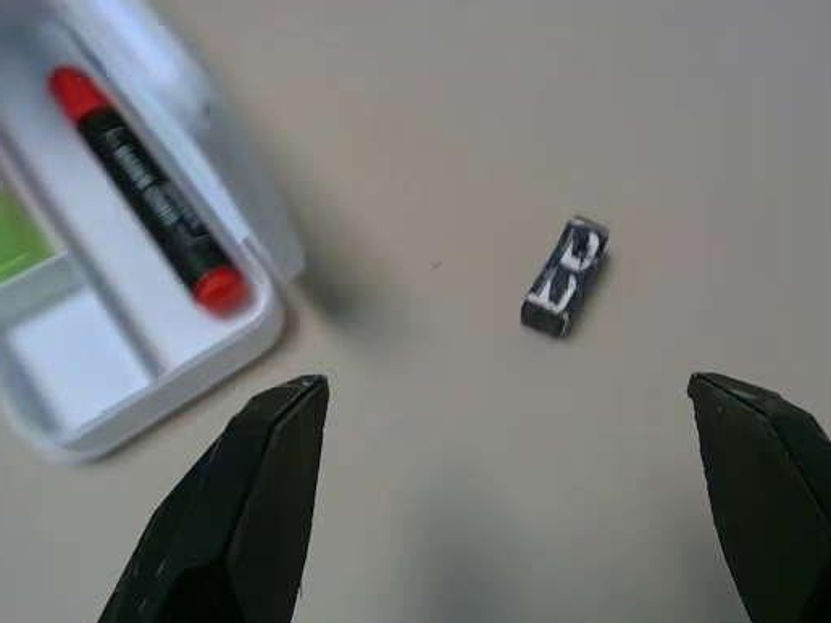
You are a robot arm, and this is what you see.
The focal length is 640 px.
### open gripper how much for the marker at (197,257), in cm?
Approx. 1.6 cm

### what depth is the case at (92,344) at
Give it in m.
Approx. 0.206 m

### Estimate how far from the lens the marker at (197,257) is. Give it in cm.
Approx. 20.7 cm

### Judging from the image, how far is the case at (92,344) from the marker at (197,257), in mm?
Approx. 44 mm

